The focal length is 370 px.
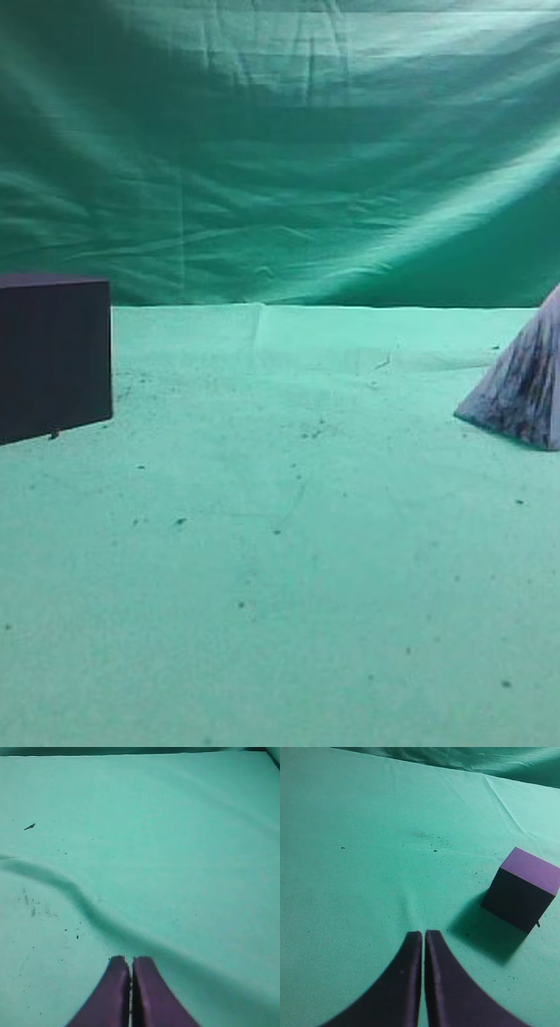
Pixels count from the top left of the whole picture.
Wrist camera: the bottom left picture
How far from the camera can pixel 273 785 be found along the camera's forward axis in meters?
0.552

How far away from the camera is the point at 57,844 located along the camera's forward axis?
17.40 inches

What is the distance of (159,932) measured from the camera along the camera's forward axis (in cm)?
33.0

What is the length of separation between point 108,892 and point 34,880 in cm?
8.4

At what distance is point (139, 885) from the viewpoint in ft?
1.248

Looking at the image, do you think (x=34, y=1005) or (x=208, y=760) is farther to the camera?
(x=208, y=760)

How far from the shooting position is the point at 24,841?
1.473 ft

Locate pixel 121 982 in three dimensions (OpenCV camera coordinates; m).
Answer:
(-0.005, 0.025, 0.096)

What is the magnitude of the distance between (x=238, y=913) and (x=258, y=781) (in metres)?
0.295

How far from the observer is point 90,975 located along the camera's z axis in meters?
0.296

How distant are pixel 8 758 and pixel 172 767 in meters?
0.301

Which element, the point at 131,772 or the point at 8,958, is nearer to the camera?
the point at 8,958

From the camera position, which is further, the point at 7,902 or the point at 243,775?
the point at 243,775

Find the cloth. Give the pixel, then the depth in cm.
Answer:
[77,894], 37.1 cm

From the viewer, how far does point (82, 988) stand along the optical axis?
28.6cm

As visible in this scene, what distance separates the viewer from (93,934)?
0.329 metres

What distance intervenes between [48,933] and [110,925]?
57 mm

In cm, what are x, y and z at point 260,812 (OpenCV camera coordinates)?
(16.2, -10.0, 49.3)
